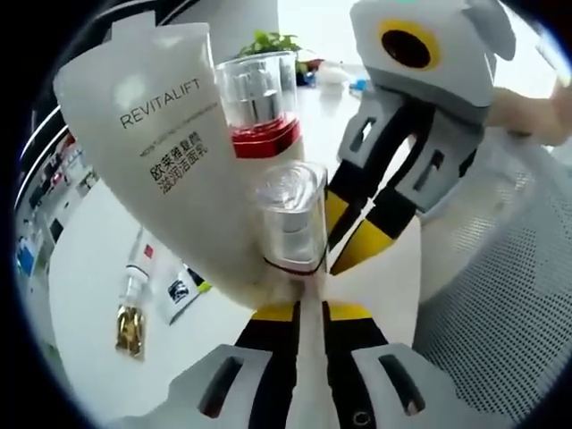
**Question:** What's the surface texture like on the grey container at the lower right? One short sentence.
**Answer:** It has a fine mesh pattern of small holes.

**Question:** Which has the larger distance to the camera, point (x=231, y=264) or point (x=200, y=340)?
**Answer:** Point (x=200, y=340) is further away.

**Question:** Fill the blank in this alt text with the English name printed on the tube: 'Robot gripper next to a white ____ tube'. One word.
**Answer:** Revitalift

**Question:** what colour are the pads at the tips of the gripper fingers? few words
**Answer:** Yellow and black

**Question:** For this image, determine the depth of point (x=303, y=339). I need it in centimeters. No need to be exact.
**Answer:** Roughly 13 cm from the viewpoint.

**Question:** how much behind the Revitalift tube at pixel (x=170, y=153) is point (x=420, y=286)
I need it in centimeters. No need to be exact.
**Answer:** Around 11 cm, I think.

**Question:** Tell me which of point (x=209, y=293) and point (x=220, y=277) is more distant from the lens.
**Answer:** I think point (x=209, y=293).

